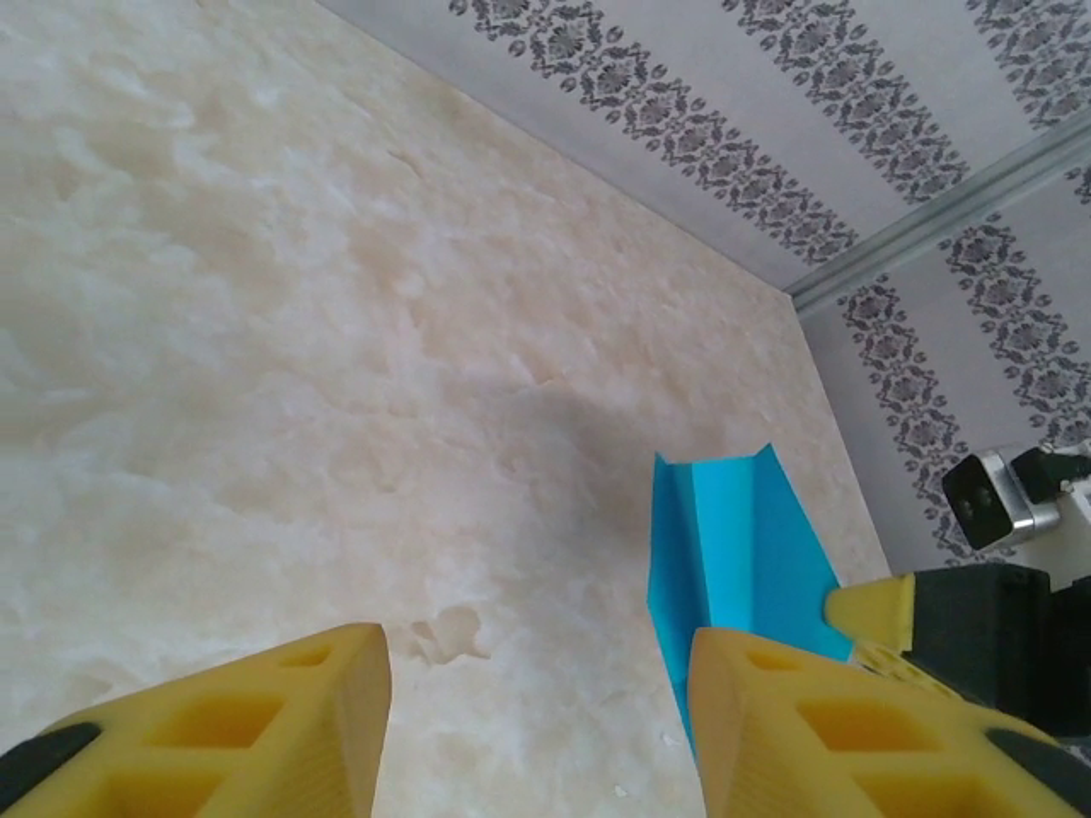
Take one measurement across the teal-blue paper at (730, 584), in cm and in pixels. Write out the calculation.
Actual size ≈ 8.4 cm
Edge pixels: (650, 607), (826, 557)
Size in pixels = √((826 − 650)² + (607 − 557)²) = 183 px
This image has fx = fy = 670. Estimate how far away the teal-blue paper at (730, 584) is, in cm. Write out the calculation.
Distance from the camera = focal length × actual size ÷ size in pixels = 670 × 8.4 ÷ 183 = 30.8 cm
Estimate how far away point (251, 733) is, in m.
0.074
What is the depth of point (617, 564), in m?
0.426
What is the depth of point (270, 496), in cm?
29.1
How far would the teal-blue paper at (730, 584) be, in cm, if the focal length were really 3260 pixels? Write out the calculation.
Distance from the camera = focal length × actual size ÷ size in pixels = 3260 × 8.4 ÷ 183 = 149.6 cm
